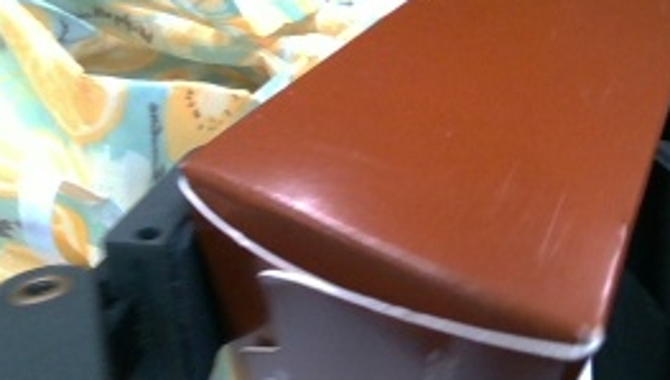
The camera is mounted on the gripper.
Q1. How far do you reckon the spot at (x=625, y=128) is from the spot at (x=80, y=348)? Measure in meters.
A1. ~0.073 m.

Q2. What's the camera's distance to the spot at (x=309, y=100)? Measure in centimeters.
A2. ~8.1 cm.

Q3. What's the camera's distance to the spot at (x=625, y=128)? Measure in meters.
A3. ~0.071 m.

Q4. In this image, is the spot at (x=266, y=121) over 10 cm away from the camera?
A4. No.

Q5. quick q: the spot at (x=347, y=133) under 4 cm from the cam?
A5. No.

